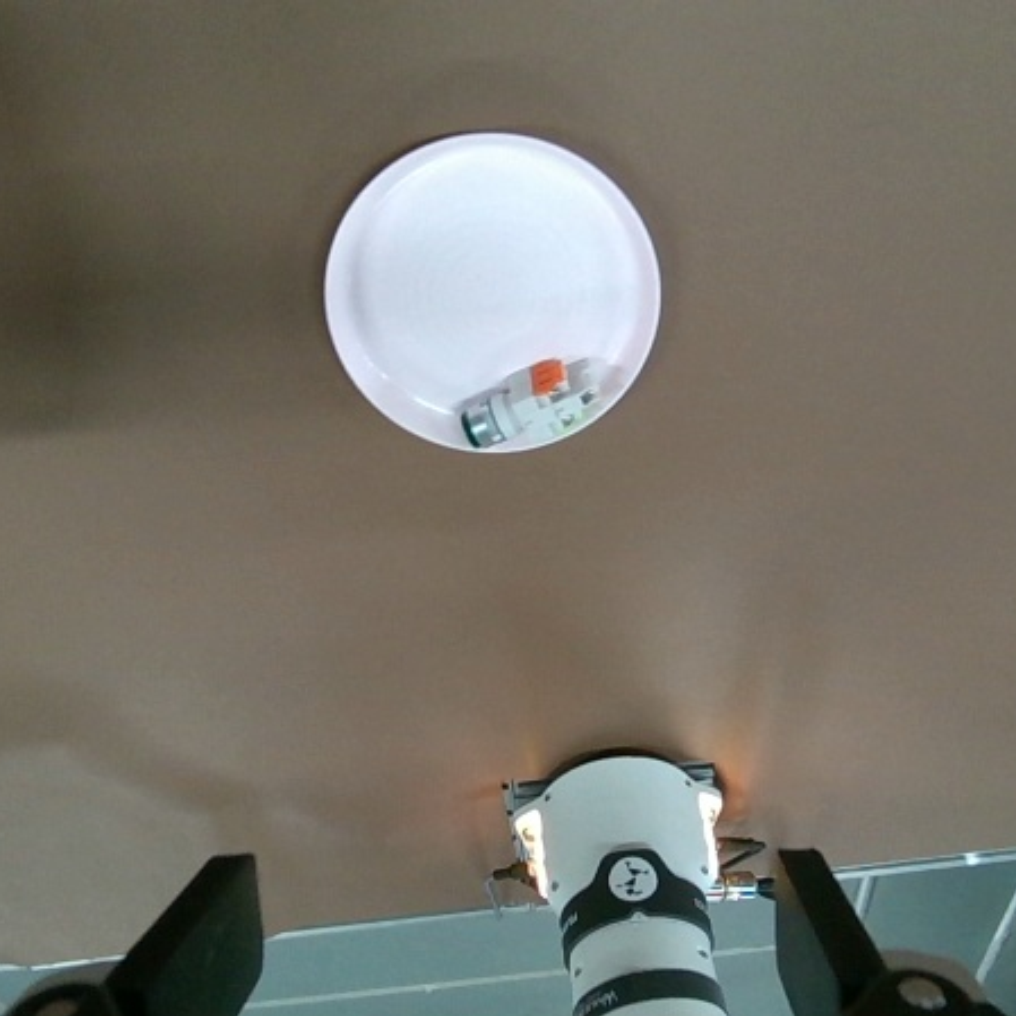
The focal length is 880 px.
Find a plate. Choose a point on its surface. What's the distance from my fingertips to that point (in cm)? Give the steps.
Where the fingertips would meet: pixel (517, 865), depth ≈ 16.4 cm
Plate: pixel (492, 254), depth ≈ 48.1 cm
Forward = object depth − fingertip depth = 48.1 − 16.4 = 31.7 cm
Right of the fingertips ≈ -3.5 cm
Down from the fingertips ≈ -22.1 cm
Distance = √(forward² + right² + down²) = √(31.7² + (-3.5)² + (-22.1)²) = 38.8 cm
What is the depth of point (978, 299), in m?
0.529
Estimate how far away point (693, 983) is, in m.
0.618
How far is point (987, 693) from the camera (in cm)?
76.0
